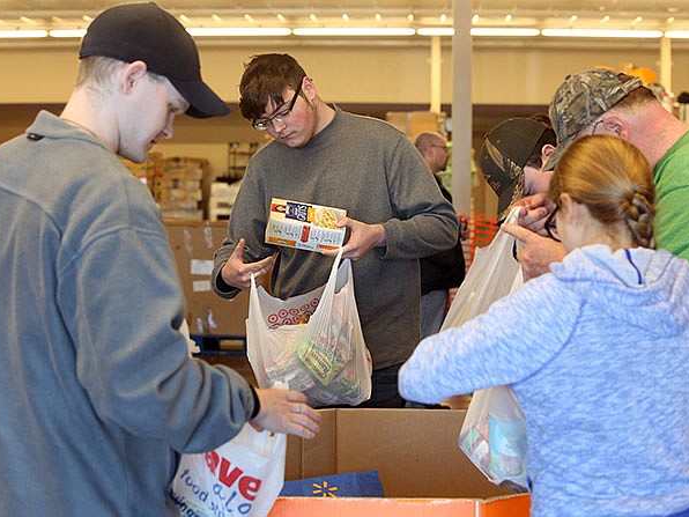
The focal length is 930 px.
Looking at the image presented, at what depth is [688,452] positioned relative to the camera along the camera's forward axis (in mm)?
1505

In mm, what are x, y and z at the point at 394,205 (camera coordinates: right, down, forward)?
(140, -148, 2591)

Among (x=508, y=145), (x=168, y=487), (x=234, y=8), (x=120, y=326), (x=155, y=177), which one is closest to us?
(x=120, y=326)

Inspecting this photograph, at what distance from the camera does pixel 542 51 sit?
36.2ft

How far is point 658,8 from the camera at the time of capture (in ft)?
30.9

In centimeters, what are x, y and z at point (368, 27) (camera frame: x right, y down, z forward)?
(26, -254, 1020)

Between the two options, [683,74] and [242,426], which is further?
[683,74]

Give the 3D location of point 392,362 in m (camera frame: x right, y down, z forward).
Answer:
(0.13, 0.29, 2.60)

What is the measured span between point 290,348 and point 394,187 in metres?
0.57

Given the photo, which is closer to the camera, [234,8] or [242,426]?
[242,426]

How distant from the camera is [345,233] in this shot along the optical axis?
239 centimetres

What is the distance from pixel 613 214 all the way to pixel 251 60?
1297mm

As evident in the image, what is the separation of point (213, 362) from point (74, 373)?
637 cm

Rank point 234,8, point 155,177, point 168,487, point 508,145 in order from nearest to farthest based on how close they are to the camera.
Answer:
point 168,487
point 508,145
point 234,8
point 155,177

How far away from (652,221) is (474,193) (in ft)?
39.1

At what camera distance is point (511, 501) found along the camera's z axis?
6.27ft

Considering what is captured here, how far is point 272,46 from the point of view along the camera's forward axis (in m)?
11.1

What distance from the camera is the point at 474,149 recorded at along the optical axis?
13306 millimetres

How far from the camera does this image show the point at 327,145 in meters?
2.59

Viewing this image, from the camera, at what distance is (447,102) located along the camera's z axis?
1095cm

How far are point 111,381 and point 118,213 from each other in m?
0.24

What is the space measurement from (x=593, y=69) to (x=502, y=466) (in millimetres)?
870
